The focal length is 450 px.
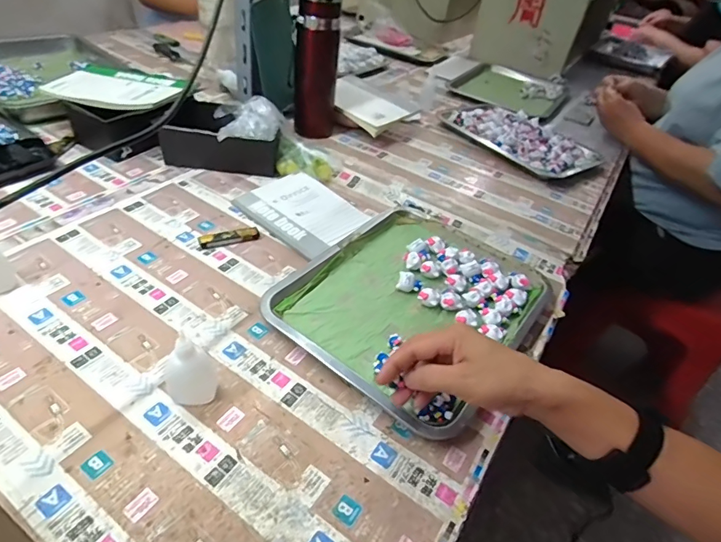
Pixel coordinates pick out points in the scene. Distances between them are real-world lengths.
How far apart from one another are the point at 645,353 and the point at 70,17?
8.242 ft

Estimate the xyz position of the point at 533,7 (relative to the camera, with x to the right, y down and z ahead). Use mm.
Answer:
(404, -618, 1047)

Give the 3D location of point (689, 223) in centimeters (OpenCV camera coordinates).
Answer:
(61.0, -8.7, 82.7)

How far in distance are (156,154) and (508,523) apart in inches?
42.30

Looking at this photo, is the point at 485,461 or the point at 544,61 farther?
the point at 544,61

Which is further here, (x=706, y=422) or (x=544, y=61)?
(x=706, y=422)

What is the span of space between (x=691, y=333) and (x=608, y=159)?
1.511 feet

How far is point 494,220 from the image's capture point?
66.9 centimetres

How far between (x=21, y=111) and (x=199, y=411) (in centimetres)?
66.5

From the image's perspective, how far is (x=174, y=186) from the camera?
2.251 feet

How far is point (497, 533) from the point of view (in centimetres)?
102.3

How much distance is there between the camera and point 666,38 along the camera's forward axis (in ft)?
3.643

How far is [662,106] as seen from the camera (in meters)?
0.856

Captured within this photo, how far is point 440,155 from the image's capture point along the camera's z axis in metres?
0.808

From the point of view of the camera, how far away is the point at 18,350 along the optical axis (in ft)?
1.460

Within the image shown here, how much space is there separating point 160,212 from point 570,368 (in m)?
1.143

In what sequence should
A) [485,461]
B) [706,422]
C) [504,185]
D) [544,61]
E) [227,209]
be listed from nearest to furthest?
[485,461]
[227,209]
[504,185]
[544,61]
[706,422]

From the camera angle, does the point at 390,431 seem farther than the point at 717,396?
No

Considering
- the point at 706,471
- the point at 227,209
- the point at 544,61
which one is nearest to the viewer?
the point at 706,471

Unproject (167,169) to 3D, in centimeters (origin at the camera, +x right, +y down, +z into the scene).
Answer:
(-31.1, -16.3, 71.8)

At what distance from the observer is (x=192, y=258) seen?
57.7 centimetres

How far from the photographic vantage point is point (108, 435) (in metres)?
0.393

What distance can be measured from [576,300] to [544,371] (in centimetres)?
84.4
